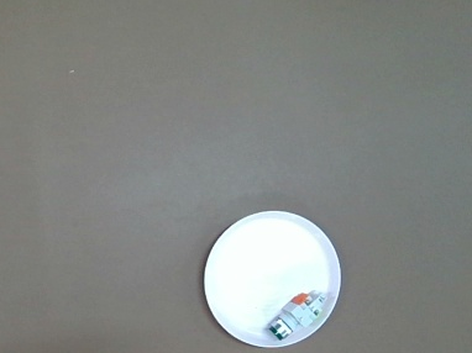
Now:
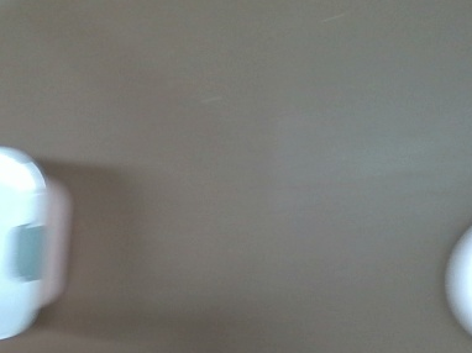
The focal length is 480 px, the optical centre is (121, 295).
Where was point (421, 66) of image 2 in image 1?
[151, 111]
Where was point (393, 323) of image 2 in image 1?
[168, 337]
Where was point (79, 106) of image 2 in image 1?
out of view
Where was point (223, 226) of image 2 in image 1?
[3, 266]
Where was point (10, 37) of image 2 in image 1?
out of view
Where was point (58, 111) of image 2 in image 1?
out of view
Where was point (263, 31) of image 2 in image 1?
[14, 81]
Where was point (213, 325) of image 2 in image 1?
out of view
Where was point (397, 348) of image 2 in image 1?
out of view
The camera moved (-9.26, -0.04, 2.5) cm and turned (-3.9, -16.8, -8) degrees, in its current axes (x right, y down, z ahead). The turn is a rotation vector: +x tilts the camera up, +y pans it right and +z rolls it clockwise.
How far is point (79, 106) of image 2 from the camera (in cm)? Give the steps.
Same point in image 1: out of view, so can't triangulate
Estimated depth ≈ 68.8 cm
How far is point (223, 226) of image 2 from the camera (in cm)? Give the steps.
Same point in image 1: (3, 266)
Lens distortion: small
Corrected for the turn = (3, 266) rotated by (3.9, 16.8, 8) degrees = (153, 228)
Shift in x = 153 - 223 = -70 px
Pixels from centre = 153 - 121 = 32 px
Depth = (focal length × move right - pixels from centre × move ahead) / shift = (480 × (-9.26) - 32 × 2.5) / (-70) = (-4444.8 - 80) / (-70) = -4524.8 / (-70) = 64.6 cm
